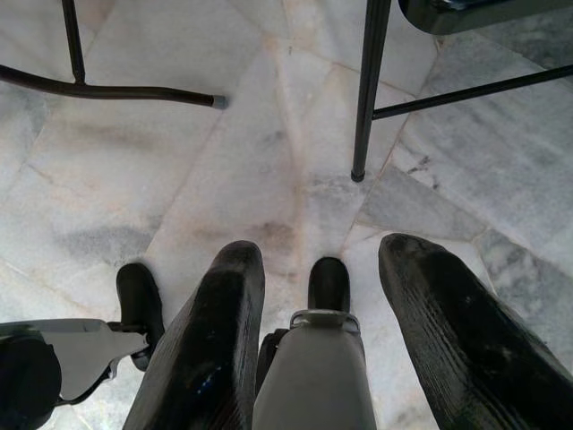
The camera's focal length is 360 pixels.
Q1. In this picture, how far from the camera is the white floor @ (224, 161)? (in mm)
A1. approximately 686 millimetres

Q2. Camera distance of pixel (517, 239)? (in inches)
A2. approximately 24.8 inches

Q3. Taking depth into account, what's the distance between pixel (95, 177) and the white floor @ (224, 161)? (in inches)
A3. approximately 10.2 inches

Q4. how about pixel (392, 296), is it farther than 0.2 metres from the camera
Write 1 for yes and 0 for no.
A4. 0

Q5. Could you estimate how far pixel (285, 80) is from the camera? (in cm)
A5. approximately 68.8 centimetres

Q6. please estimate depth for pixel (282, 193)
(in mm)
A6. approximately 671 millimetres

